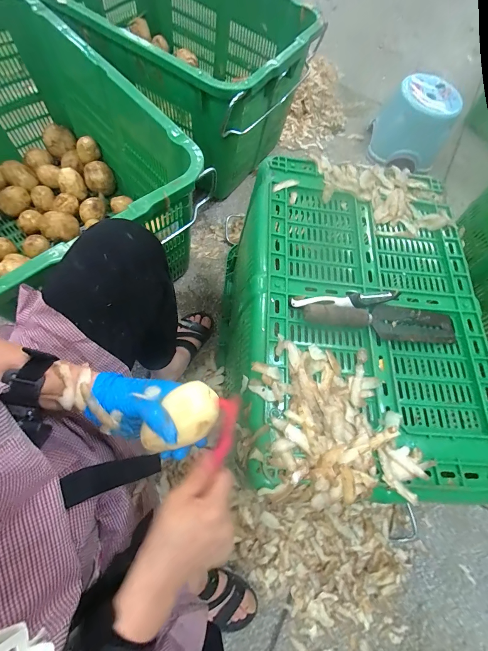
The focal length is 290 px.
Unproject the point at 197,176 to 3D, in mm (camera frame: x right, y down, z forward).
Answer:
(-82, -260, 513)

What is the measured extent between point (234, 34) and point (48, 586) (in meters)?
1.245

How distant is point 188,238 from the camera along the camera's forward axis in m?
0.687

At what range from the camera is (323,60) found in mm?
1168

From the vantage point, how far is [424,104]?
0.888m

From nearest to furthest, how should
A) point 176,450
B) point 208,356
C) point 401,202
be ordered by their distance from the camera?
point 176,450, point 401,202, point 208,356

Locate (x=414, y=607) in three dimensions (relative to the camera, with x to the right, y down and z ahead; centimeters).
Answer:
(35.8, 59.5, 61.9)

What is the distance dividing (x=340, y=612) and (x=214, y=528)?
0.555 m

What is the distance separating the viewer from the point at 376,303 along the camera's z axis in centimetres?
46.1

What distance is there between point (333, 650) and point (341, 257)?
0.759 meters

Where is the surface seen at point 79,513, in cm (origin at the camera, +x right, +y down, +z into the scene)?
(-16.8, 19.2, 30.0)

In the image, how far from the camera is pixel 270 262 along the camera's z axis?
476 mm

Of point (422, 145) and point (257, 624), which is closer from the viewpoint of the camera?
point (257, 624)

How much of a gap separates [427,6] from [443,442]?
7.242 feet

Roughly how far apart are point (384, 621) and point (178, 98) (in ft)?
4.019

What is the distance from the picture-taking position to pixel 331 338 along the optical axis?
0.448 metres

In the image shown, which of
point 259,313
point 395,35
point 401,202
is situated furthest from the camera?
point 395,35

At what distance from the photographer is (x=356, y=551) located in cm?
63.7

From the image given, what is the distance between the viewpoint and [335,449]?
1.222 ft

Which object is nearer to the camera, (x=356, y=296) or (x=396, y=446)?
(x=396, y=446)

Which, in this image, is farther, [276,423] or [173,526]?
[276,423]

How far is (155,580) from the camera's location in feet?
0.855

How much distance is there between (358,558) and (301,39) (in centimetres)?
116.6
